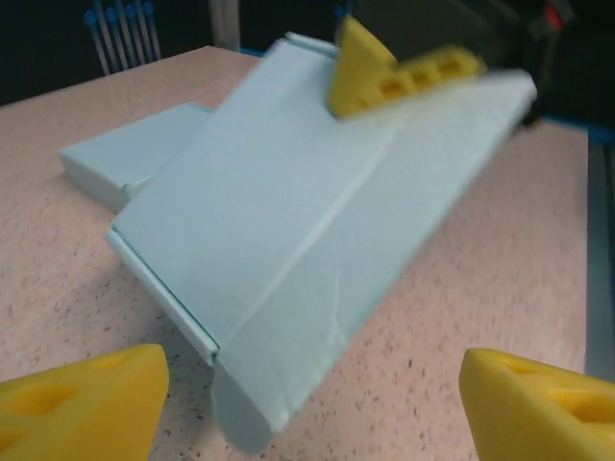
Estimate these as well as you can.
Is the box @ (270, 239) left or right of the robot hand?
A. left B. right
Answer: A. left
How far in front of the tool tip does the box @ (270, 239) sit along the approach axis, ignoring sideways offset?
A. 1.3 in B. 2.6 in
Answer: B. 2.6 in
